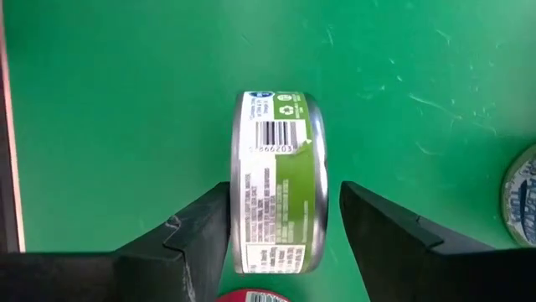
So how long's the green-labelled can at (279, 181), in inches?
2.7
width of the green-labelled can at (279, 181), in inches?
1.3
Tell me the distance from the camera to the green-labelled can at (279, 181). Answer in inches.
3.6
